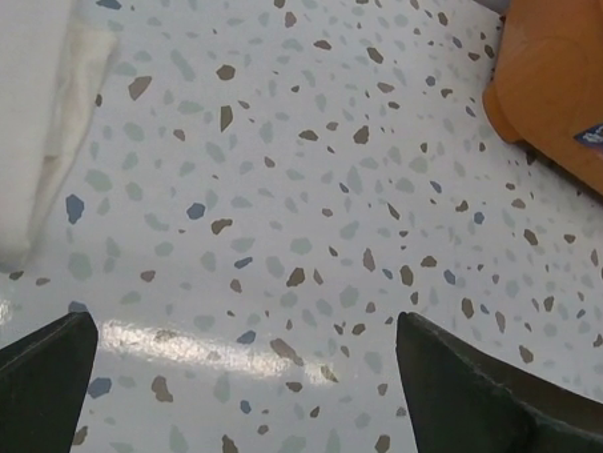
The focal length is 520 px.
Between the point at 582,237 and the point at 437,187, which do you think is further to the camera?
the point at 582,237

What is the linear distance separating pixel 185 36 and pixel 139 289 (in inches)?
8.88

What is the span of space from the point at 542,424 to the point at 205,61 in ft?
1.39

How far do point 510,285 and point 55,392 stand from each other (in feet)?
1.58

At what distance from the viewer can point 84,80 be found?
14.65 inches

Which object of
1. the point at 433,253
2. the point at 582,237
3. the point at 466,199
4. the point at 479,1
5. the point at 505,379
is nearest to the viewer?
the point at 505,379

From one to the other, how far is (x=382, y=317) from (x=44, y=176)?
0.28m

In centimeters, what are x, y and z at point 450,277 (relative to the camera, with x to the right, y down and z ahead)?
(13.8, 4.8, 48.9)

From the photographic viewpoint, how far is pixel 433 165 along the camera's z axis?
0.53 meters

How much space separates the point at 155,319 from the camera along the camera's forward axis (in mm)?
355

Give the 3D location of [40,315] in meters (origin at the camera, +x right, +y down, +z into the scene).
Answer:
(-0.168, 0.057, 0.323)

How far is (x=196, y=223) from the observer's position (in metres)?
0.39

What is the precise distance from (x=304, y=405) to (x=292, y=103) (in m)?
0.26

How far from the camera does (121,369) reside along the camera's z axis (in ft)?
1.10

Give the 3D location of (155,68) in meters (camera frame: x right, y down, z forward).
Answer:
(-0.120, -0.129, 0.420)

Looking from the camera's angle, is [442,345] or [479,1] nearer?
[442,345]

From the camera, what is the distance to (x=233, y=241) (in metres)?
0.40

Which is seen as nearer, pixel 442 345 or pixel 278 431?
pixel 442 345

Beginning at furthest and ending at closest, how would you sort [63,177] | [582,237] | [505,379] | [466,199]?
[582,237] → [466,199] → [63,177] → [505,379]

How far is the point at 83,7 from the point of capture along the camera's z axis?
1.341 ft

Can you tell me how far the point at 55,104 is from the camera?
333 millimetres

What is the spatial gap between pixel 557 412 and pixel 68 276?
324 millimetres

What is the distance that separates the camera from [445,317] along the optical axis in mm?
471
